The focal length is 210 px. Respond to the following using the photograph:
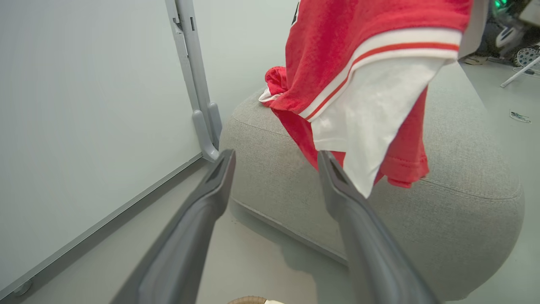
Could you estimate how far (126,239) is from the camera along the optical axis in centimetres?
59.3

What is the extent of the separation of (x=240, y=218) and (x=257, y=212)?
154mm

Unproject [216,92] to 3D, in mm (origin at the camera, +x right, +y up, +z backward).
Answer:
(-203, 257, -761)

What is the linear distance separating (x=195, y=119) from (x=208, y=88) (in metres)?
0.12

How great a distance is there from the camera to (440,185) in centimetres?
28.9

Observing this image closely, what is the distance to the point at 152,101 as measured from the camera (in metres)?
0.58

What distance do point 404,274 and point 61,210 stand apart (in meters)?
0.69

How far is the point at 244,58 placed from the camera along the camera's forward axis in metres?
0.81

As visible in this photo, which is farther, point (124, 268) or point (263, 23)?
point (263, 23)

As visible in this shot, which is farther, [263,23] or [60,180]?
[263,23]

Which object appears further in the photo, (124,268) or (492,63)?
(492,63)

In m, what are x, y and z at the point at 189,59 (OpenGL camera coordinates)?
(-0.257, 0.319, -0.634)

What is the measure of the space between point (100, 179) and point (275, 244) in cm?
50.7

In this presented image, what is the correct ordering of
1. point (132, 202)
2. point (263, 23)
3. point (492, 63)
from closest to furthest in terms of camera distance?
point (132, 202)
point (263, 23)
point (492, 63)

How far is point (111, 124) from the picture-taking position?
0.51 metres

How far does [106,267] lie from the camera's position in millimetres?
528

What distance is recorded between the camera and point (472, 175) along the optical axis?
0.28 metres

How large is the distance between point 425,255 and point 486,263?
3.22 inches

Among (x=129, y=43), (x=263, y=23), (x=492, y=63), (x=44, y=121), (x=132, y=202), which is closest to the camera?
(x=44, y=121)

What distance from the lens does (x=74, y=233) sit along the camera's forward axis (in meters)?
0.51

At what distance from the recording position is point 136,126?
561 mm

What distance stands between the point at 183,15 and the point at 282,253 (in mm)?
728

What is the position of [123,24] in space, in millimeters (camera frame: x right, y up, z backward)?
(-346, 320, -457)
